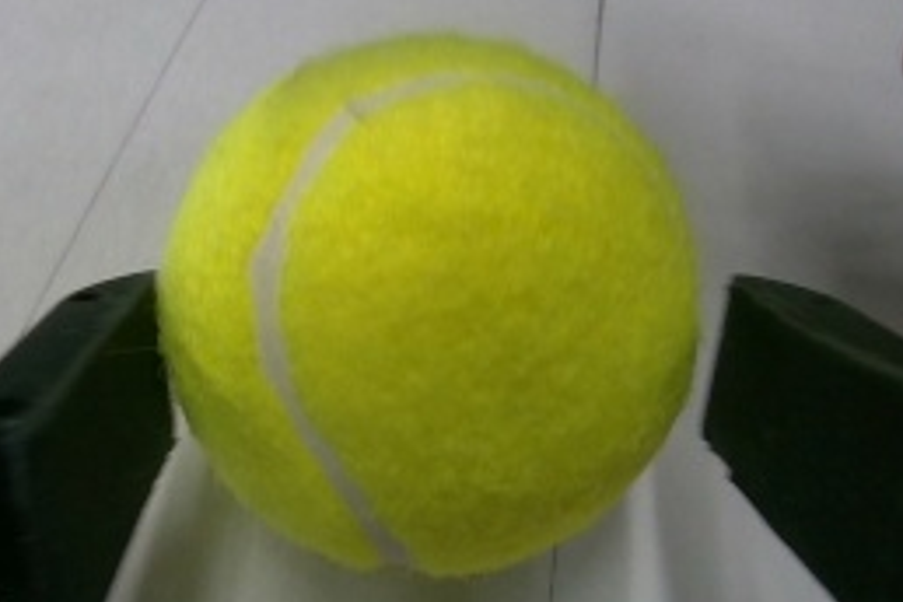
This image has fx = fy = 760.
I'd like to know the width of the tennis ball.
Somewhere near 54 mm.
please estimate depth for the tennis ball
Roughly 70 mm from the viewpoint.
